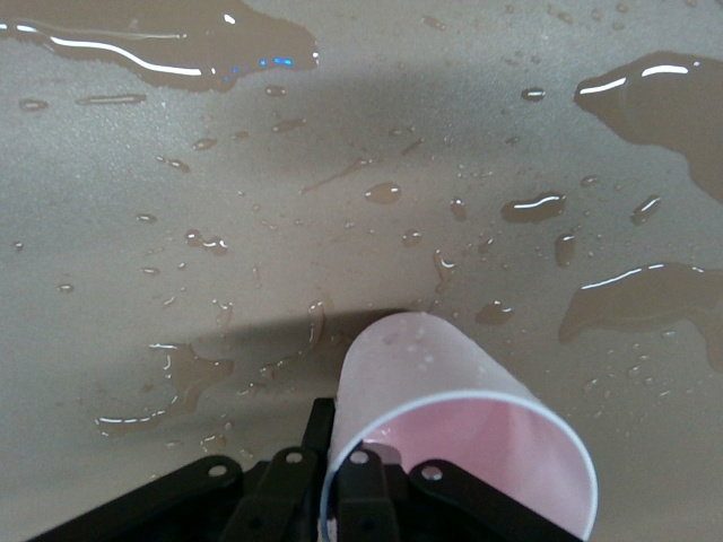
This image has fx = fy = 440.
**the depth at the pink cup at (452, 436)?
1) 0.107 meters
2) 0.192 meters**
2

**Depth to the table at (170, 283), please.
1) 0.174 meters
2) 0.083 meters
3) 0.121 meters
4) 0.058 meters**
1

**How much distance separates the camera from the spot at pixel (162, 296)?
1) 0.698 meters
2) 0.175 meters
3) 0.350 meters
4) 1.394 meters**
2

